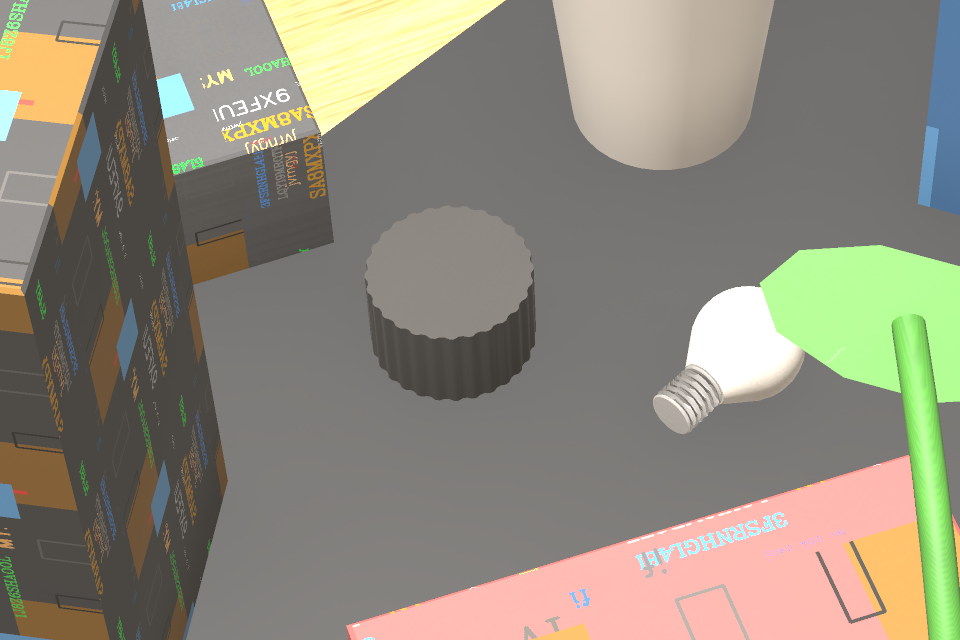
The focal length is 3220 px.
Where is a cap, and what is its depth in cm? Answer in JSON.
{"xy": [451, 302], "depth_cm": 75.9}
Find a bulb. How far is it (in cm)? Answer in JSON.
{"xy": [729, 360], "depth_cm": 75.0}
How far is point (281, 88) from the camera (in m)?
0.776
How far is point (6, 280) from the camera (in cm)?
56.9
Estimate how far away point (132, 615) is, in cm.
67.9
